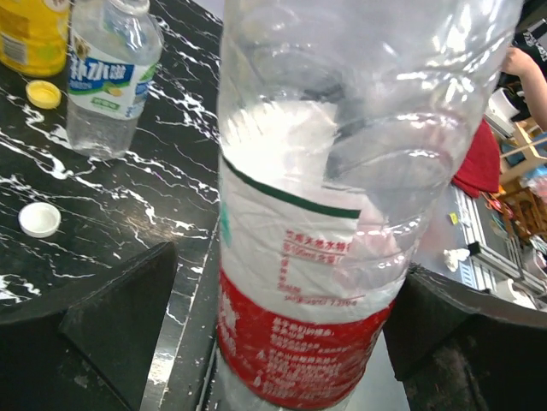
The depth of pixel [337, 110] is 59 mm.
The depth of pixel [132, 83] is 288 mm.
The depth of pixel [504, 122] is 1253 mm.
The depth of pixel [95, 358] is 84 mm.
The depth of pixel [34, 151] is 343 mm.
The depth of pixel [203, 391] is 332 mm.
